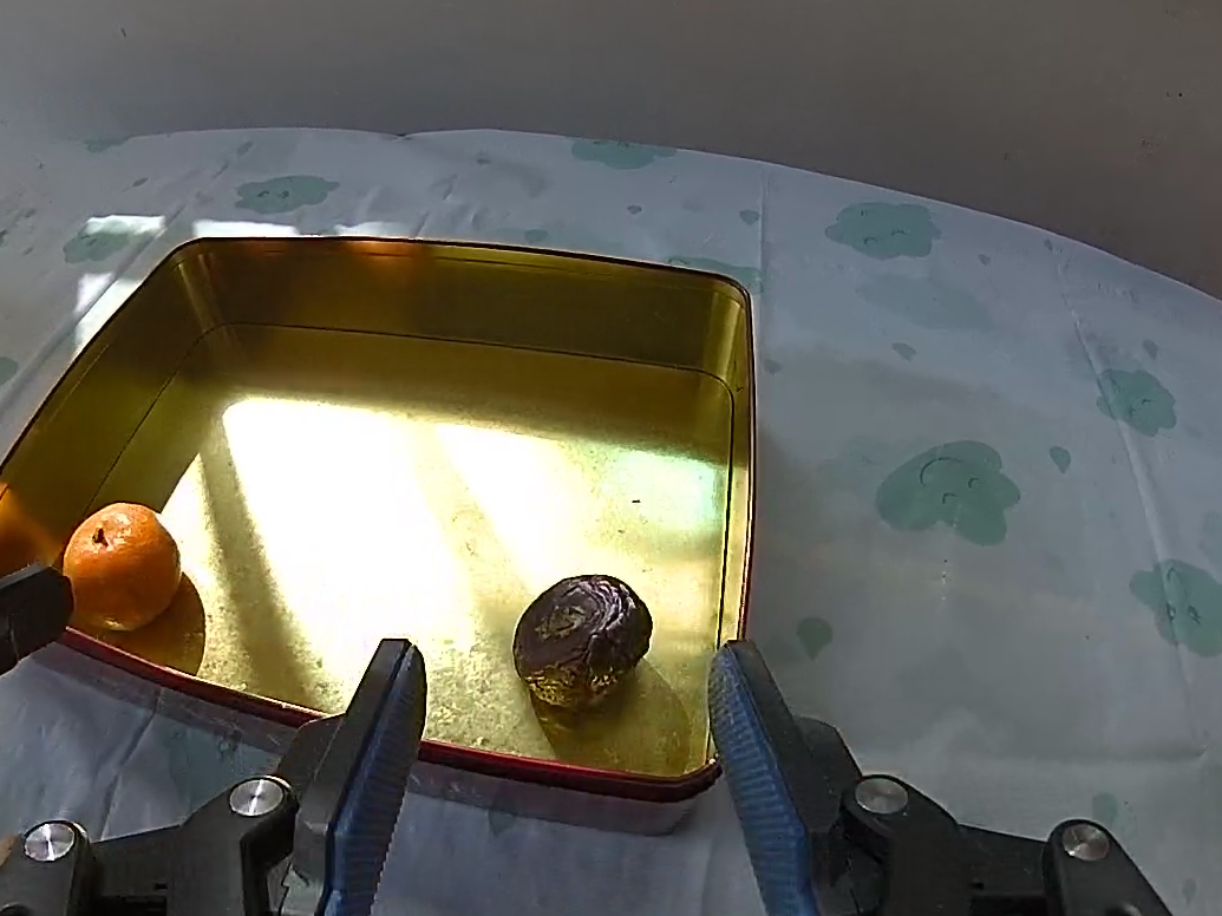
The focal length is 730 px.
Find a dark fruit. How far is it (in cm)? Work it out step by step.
Position in the image: (581, 639)
Edges: (523, 682), (640, 597)
Apparent span = √((640 − 523)² + (682 − 597)²) = 145 px
Real span ≈ 3.8 cm
Distance = focal length × real span / apparent span = 730 × 3.8 / 145 = 19.1 cm
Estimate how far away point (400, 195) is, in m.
0.376
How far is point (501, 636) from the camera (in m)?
0.213
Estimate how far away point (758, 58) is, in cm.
44.9
